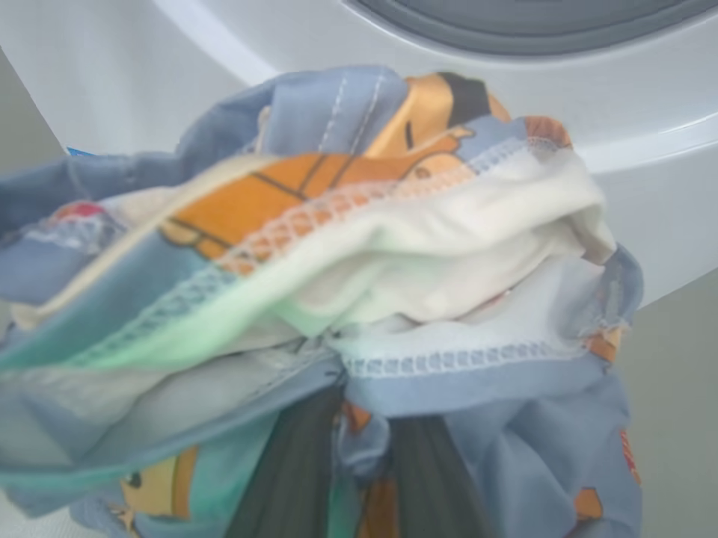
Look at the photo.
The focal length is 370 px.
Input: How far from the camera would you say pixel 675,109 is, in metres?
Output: About 0.199 metres
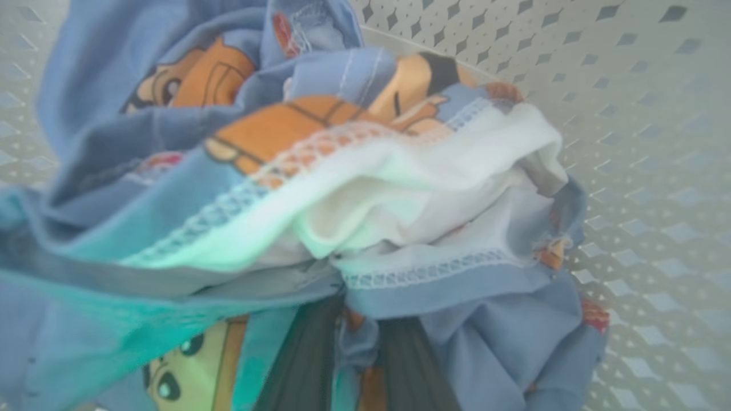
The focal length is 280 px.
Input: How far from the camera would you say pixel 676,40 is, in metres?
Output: About 0.071 metres
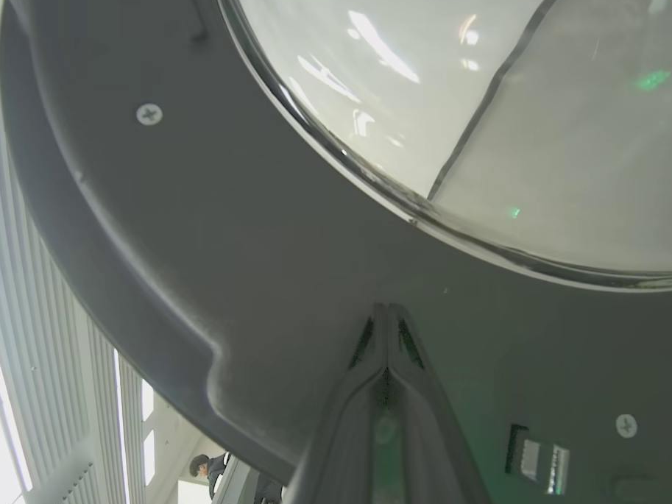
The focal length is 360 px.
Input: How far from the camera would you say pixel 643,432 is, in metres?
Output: About 0.086 metres
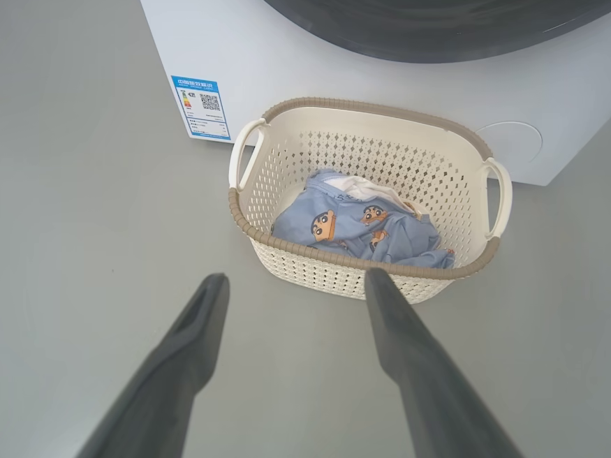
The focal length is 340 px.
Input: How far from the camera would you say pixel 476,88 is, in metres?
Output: About 0.390 metres
